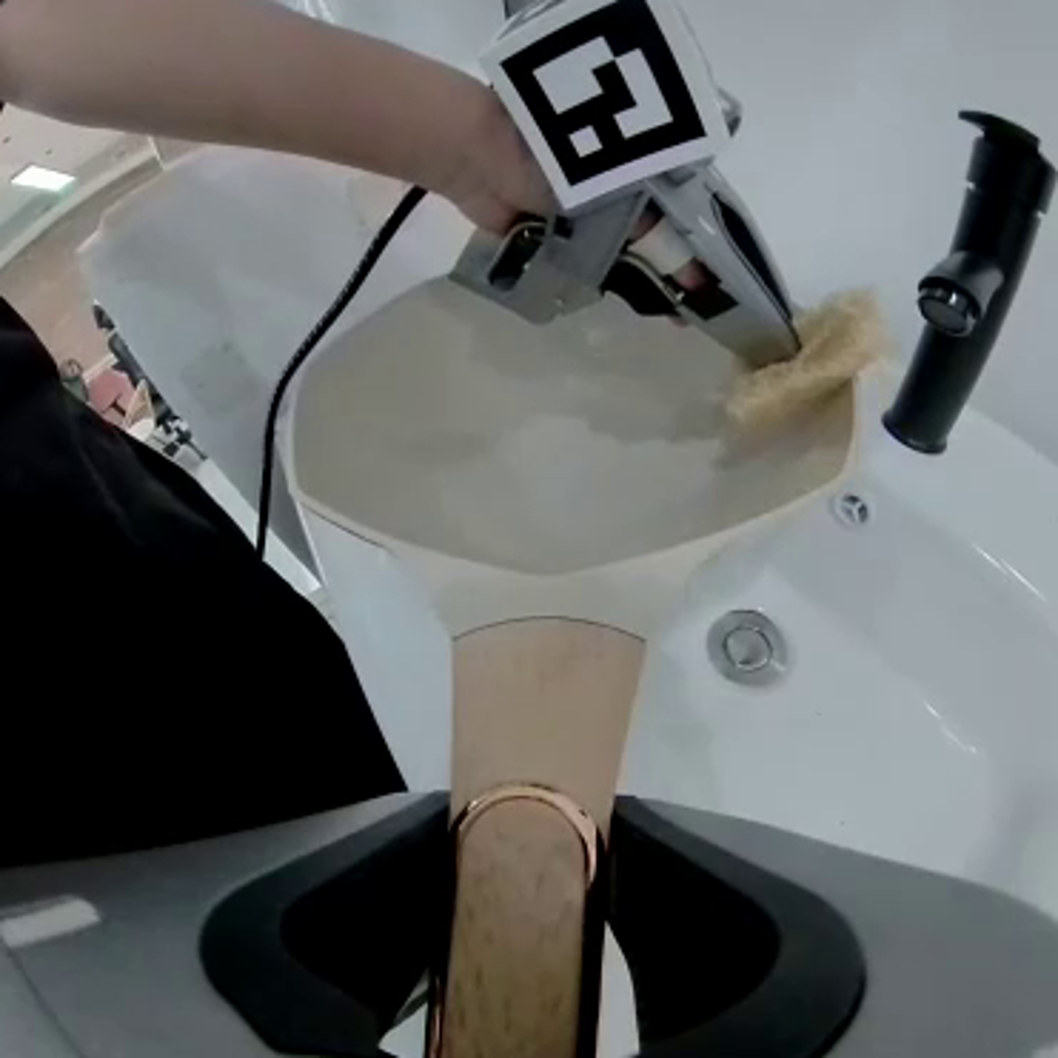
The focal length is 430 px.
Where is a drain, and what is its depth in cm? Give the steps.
Location: (751, 637)
Edge pixels: (719, 620), (777, 679)
Size in pixels = √((777 − 719)² + (679 − 620)²) = 83 px
Real size ≈ 5.5 cm
Depth = focal length × real size / size in pixels = 430 × 5.5 / 83 = 28.5 cm
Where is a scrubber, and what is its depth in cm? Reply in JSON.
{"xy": [814, 363], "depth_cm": 17.2}
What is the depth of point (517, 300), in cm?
19.7
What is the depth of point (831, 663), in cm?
24.3
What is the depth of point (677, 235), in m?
0.139
